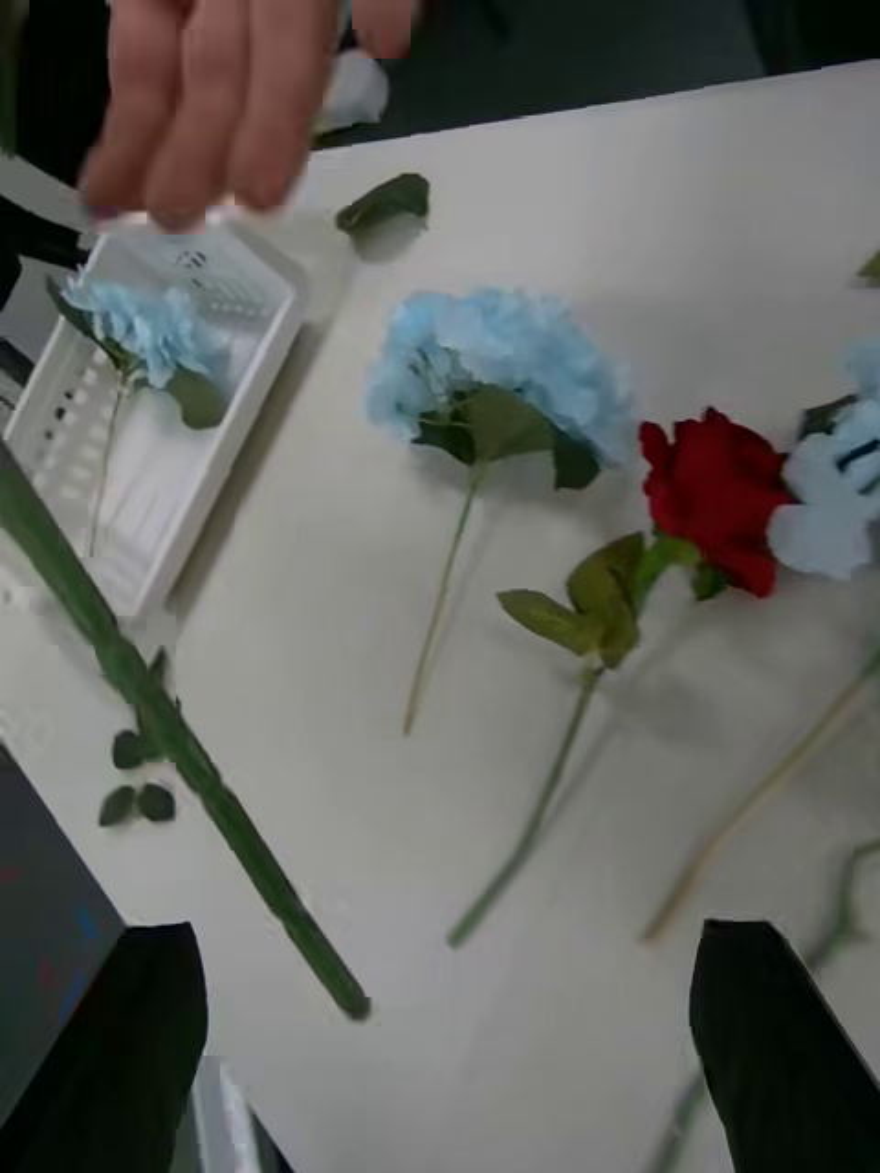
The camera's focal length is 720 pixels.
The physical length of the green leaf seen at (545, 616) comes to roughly 2.2 inches.
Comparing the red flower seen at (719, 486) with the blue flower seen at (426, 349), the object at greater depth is the blue flower.
